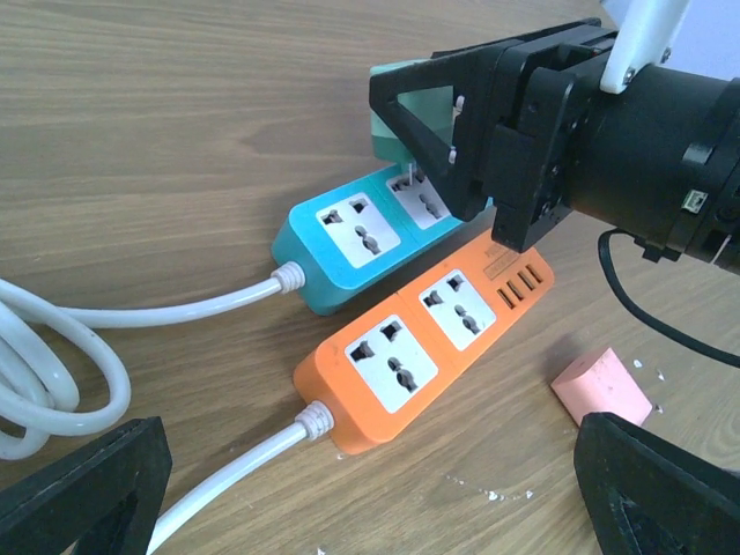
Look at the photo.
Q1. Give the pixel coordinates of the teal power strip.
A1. x=369, y=232

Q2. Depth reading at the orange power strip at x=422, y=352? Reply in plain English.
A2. 0.21 metres.

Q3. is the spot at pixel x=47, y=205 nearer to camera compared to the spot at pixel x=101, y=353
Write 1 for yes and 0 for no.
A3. 0

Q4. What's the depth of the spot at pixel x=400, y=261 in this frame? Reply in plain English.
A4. Maybe 0.22 metres.

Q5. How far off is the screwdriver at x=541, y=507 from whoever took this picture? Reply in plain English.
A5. I don't see the screwdriver anywhere in the frame.

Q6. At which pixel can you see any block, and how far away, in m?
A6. x=601, y=387, 0.25 metres

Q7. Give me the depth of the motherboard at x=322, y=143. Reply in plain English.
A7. I don't see the motherboard anywhere in the frame.

